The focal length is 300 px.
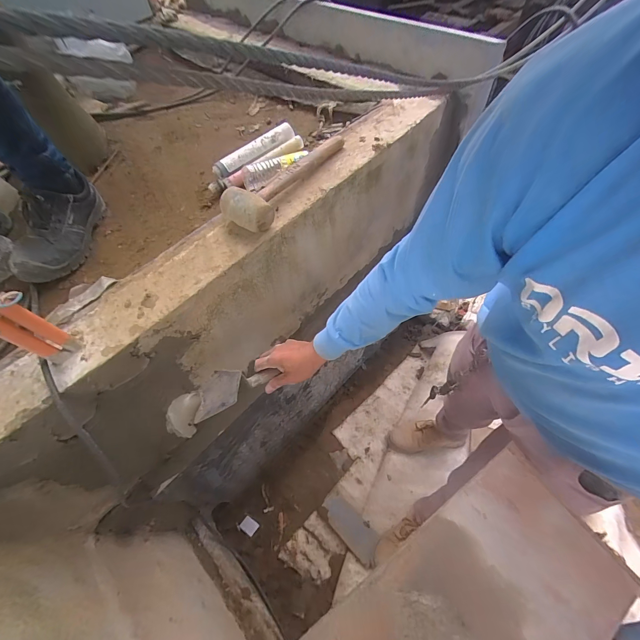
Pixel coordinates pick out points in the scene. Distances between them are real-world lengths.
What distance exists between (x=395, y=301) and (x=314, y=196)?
1.071ft

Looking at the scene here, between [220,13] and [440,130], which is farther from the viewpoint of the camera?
[220,13]

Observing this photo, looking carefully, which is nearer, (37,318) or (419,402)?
(37,318)

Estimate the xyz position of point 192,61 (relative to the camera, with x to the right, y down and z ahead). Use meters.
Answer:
(-0.540, -1.097, 1.289)

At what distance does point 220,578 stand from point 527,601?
1.096 m

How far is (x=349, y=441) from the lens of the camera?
1.291 meters

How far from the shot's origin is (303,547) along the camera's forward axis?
3.593 feet

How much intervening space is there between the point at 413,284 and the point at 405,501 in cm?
105.2

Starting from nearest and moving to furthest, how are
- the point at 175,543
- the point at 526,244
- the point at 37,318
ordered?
the point at 526,244
the point at 37,318
the point at 175,543

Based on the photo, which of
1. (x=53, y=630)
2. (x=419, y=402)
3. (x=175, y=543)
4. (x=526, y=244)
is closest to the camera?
(x=526, y=244)

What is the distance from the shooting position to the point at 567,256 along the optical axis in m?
0.205

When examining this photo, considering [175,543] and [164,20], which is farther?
[164,20]

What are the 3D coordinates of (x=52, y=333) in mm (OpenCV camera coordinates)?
(-390, 19, 443)

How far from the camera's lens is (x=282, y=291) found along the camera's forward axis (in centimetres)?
73.3

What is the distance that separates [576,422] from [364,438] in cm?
107.2

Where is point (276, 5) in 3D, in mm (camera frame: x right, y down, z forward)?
(-167, -1194, 1153)

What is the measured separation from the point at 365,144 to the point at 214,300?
51.5 centimetres

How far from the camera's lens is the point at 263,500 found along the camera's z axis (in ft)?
4.108

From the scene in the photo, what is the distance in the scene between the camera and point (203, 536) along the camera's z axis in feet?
3.483

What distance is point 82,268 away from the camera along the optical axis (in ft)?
2.297

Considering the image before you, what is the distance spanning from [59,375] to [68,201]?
1.452 ft

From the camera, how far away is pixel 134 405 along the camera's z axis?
0.592m

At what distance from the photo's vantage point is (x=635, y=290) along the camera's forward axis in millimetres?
178
